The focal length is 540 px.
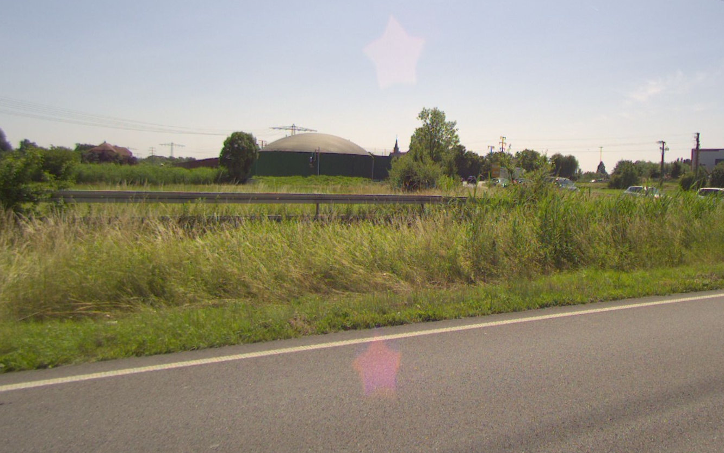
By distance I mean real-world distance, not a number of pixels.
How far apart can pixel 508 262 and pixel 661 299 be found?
3135 mm

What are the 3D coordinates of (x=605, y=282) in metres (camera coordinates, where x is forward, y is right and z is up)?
(8.49, 3.97, -0.89)

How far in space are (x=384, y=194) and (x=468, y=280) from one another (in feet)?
29.7

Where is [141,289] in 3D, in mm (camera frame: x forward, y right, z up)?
(7197, -2813, -767)

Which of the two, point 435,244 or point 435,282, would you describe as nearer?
point 435,282

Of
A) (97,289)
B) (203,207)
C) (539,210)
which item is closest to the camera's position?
(97,289)

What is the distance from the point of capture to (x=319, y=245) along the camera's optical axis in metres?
9.00

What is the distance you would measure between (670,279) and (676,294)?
0.97 meters

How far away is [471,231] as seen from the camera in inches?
414

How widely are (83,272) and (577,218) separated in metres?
9.67

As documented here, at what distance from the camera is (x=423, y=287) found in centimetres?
816

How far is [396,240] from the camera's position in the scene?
9.33 metres

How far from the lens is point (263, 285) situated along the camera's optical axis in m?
8.08

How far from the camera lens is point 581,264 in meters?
10.4

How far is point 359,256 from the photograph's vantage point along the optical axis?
9.10m

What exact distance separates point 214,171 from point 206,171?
182cm

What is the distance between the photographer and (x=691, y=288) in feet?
27.6

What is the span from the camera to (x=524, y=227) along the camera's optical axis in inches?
452

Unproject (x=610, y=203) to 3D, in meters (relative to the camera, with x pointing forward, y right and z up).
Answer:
(12.41, 5.97, 0.52)

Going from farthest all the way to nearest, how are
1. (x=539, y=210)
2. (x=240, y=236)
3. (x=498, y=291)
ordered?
1. (x=539, y=210)
2. (x=240, y=236)
3. (x=498, y=291)

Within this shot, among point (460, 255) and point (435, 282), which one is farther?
point (460, 255)

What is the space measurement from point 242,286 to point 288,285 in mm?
708

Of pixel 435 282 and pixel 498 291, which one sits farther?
pixel 435 282
